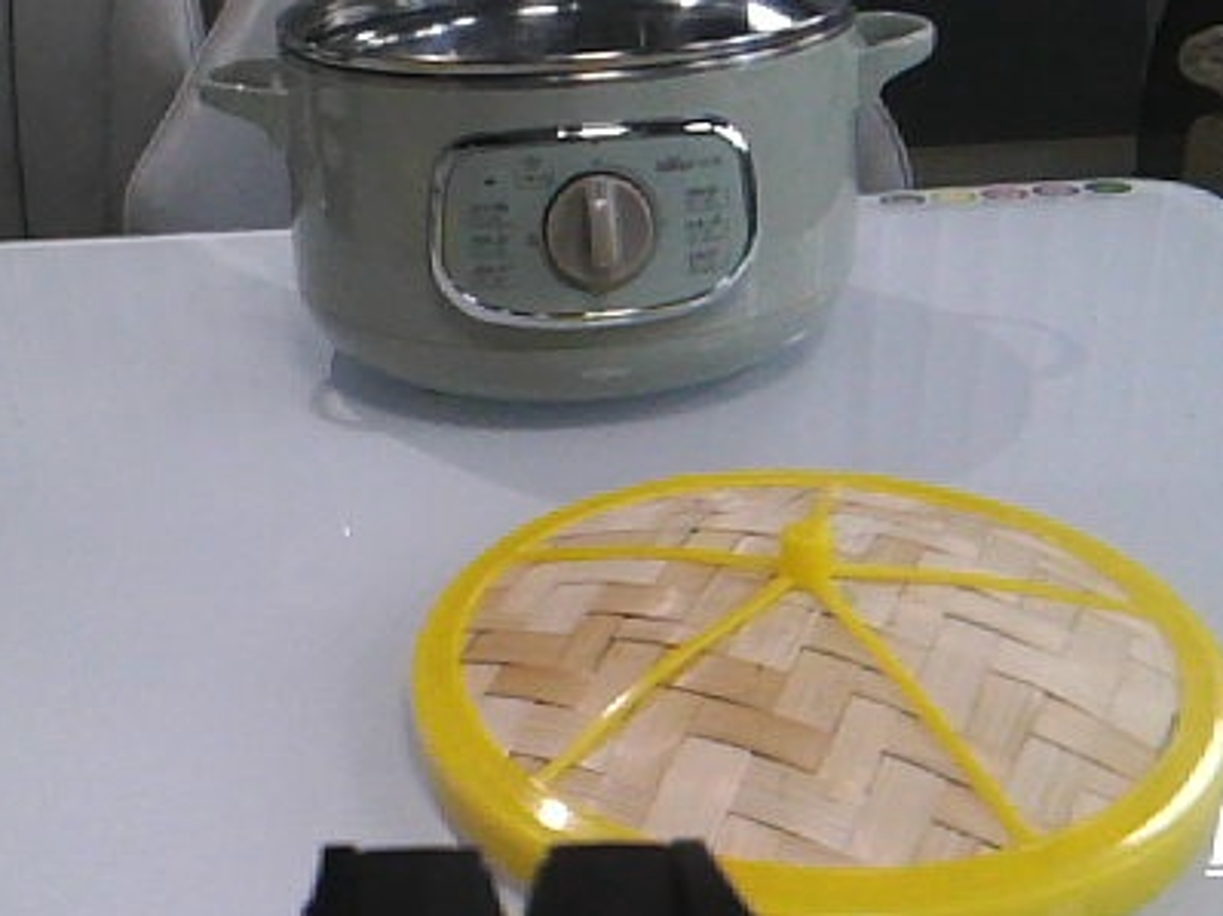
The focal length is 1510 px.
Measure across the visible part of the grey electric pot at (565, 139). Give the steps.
Real span ≈ 26.0 cm
Edge pixels: (290, 12), (837, 288)
Span in pixels = √((837 − 290)² + (288 − 12)²) = 613 px
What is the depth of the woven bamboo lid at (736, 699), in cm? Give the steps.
Real span ≈ 21.0 cm
Edge pixels: (425, 633), (1219, 803)
Span in pixels = √((1219 − 425)² + (803 − 633)²) = 812 px
Depth = focal length × real span ÷ span in pixels = 1510 × 21.0 ÷ 812 = 39.1 cm
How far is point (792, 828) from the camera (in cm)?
34.8
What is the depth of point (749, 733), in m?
0.37
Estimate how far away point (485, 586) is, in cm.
45.9
